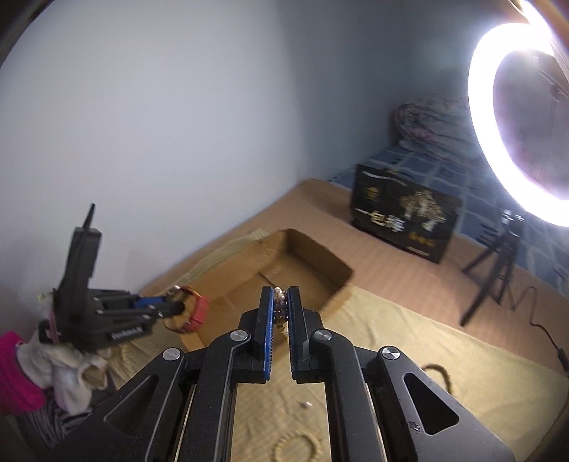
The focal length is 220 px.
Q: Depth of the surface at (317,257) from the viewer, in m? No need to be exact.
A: 0.38 m
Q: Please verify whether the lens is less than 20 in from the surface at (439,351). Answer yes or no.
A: yes
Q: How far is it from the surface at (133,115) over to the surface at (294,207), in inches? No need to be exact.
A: 18 in
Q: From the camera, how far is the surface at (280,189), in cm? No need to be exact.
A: 62 cm
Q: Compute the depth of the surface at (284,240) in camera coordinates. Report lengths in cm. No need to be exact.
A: 42 cm
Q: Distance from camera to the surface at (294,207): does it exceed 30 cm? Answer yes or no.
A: yes
